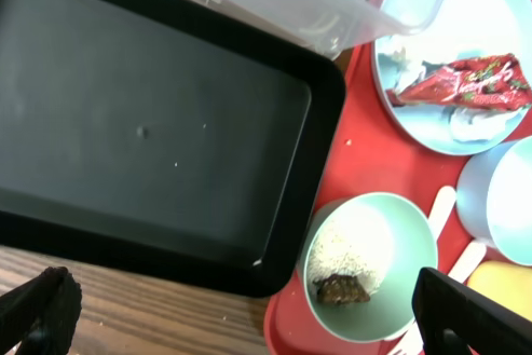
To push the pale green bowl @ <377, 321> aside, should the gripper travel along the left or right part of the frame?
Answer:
Right.
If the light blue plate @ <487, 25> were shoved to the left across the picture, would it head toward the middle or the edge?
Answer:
The middle.
